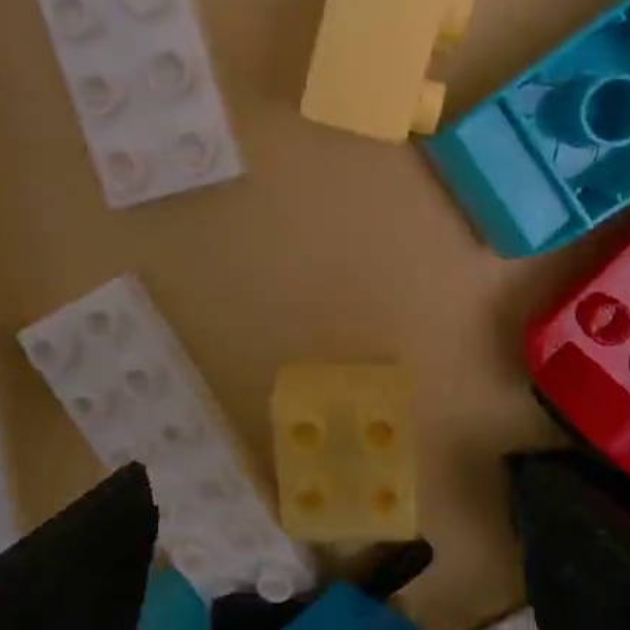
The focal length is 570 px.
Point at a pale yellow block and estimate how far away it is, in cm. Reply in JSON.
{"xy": [397, 6], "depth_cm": 9.5}
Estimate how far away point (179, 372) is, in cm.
14.3
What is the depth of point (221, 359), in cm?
14.6
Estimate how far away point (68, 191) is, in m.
0.138
